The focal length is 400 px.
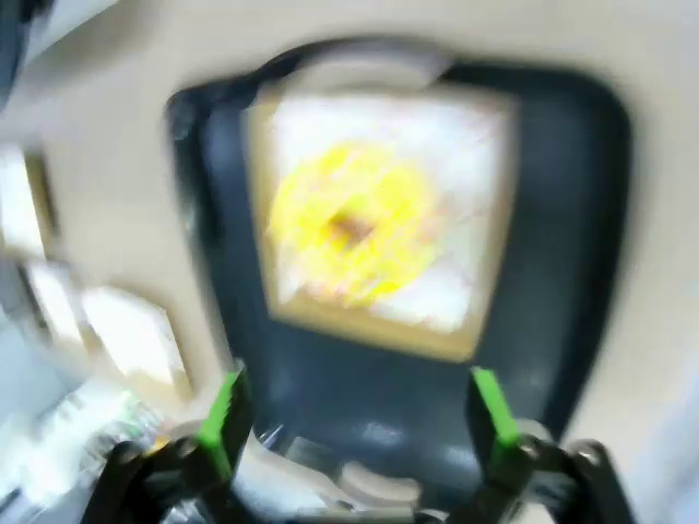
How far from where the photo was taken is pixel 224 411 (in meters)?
0.11

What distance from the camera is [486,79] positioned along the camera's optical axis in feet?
0.59

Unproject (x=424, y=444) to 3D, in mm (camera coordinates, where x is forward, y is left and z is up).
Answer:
(328, -66, -157)

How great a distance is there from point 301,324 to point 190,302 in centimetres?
14.4

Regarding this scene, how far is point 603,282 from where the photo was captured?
0.645 ft

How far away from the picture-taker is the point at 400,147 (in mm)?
192

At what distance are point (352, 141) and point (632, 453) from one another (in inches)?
12.71

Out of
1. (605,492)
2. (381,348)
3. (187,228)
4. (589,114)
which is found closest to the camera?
(605,492)

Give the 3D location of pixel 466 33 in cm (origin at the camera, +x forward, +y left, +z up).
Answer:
(17.5, -6.1, 12.5)

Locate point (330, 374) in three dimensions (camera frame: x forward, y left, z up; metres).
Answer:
(0.334, 0.017, -0.090)

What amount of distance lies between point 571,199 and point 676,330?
0.12 m

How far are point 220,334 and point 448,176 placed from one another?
0.29m

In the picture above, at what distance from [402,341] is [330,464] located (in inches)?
8.91

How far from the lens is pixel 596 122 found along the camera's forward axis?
16.6 cm

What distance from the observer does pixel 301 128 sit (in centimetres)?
20.6

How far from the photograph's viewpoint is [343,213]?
210mm

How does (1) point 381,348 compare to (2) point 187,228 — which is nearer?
(1) point 381,348

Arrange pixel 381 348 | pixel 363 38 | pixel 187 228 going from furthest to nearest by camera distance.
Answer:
pixel 187 228
pixel 381 348
pixel 363 38

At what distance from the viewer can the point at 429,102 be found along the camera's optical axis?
18.9 centimetres

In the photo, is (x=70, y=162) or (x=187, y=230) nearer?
(x=187, y=230)

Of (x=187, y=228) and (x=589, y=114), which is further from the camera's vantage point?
(x=187, y=228)

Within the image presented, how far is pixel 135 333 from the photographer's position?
0.45m

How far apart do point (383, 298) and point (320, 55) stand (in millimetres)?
150
